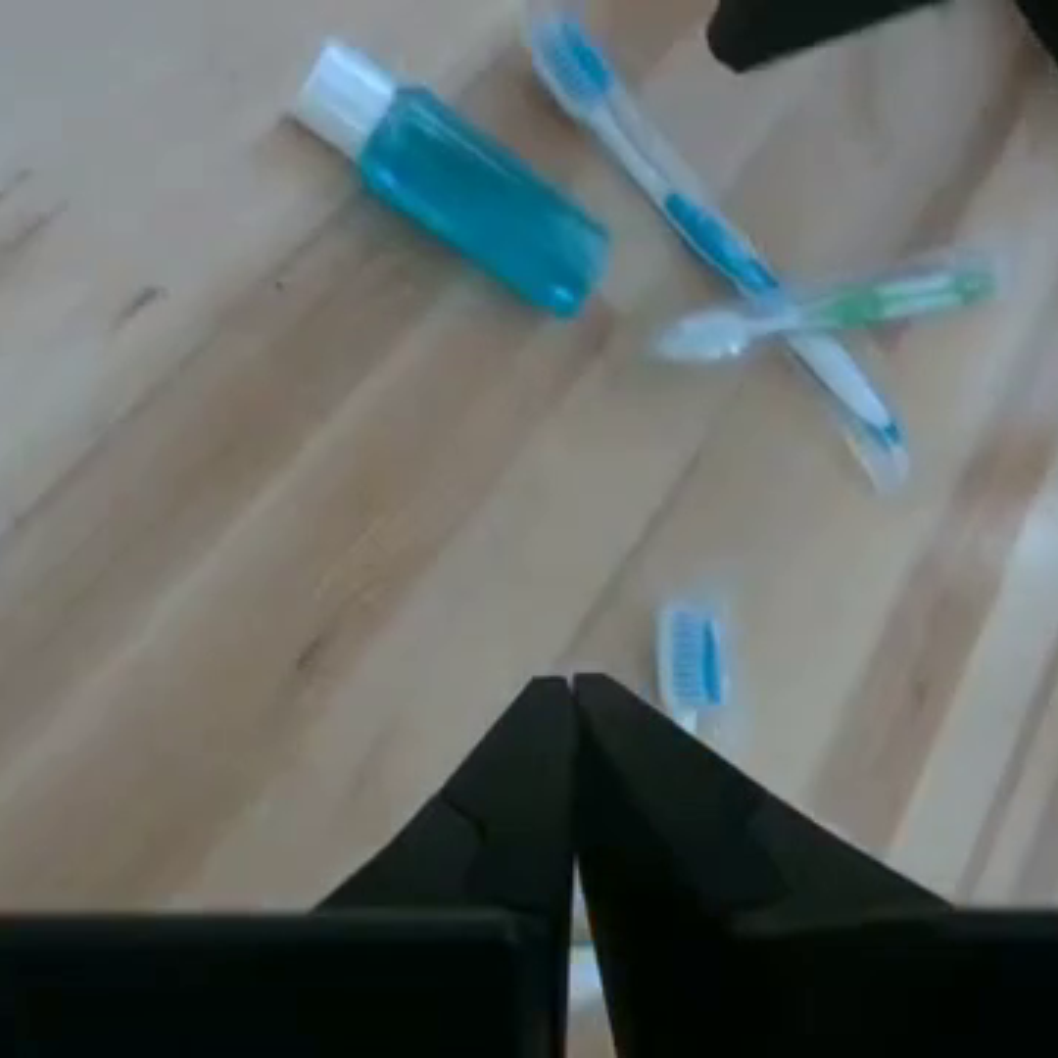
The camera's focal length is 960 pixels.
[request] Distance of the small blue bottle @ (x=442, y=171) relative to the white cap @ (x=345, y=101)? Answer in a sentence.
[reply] The distance is about 2.9 centimeters.
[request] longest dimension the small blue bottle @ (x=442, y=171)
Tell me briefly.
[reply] Approximately 8.8 centimeters.
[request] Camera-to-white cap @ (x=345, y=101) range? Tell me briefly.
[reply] 23.6 centimeters from the camera.
